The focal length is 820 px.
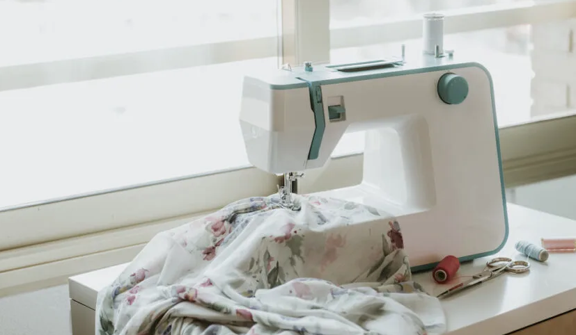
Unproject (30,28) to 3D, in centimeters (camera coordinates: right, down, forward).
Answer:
(-49, -27, 158)

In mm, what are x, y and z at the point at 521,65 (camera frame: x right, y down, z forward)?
(634, -277, 2236)

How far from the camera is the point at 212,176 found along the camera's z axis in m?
1.78

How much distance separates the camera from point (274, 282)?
1174 millimetres

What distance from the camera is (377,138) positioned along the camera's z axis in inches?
54.3

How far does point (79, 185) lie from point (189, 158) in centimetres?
25

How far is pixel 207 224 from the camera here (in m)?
1.24

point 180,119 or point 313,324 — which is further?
point 180,119

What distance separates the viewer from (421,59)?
1.34m

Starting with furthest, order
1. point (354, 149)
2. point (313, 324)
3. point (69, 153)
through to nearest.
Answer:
point (354, 149)
point (69, 153)
point (313, 324)

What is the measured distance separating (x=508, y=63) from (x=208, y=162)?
907 mm

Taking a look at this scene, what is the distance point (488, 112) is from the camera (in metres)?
1.35

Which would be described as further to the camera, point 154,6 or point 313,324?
point 154,6

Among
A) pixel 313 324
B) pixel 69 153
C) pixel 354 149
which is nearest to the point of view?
pixel 313 324

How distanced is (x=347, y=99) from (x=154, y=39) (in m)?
0.63

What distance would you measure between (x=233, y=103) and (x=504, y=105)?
806 mm

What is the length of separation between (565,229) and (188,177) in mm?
768

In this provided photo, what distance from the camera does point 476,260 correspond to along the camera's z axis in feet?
4.51

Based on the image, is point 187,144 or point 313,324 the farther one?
point 187,144

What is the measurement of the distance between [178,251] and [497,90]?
1.29 metres

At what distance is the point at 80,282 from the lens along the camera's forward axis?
129cm

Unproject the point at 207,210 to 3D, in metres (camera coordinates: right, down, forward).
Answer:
(-0.17, 0.09, 1.78)

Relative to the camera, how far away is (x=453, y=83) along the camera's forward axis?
4.24 ft
